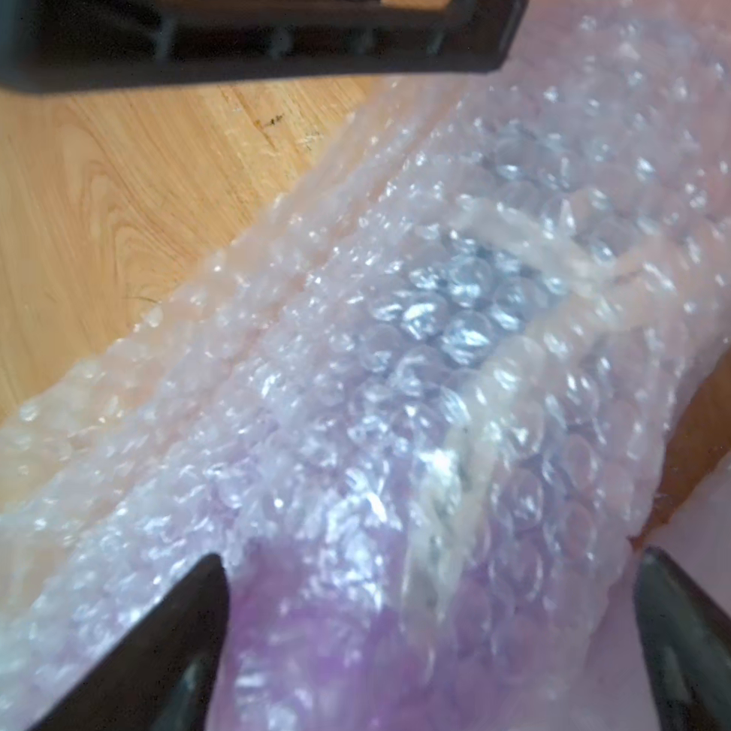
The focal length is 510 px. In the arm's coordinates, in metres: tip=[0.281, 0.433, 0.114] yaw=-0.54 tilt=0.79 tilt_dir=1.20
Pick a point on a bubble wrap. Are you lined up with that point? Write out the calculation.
Bubble wrap: at (518, 197)
Where the gripper would land if lowered vertically: (481, 526)
Gap right in the image ≈ 0.018 m
Gap up in the image ≈ 0.075 m
Image right, in the arm's axes = (cos(yaw), sin(yaw)) = (cos(-0.54), sin(-0.54)) = (0.858, -0.514)
Image up, in the arm's axes = (-sin(yaw), cos(yaw)) = (0.514, 0.858)
Move = gap right × image right + gap up × image up = 0.018 × (0.858, -0.514) + 0.075 × (0.514, 0.858) = (0.054, 0.055) m
New position = tip + move = (0.281, 0.433) + (0.054, 0.055) = (0.335, 0.488) m
Length of the move = √(0.054² + 0.055²) = 0.077 m
Lined up (within 0.02 m)? 0.077 ≥ 0.02, so no
